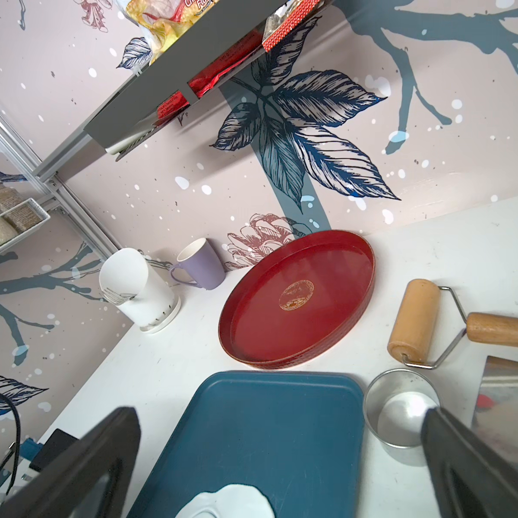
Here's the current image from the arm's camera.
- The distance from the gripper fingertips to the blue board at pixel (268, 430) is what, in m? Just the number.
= 0.292
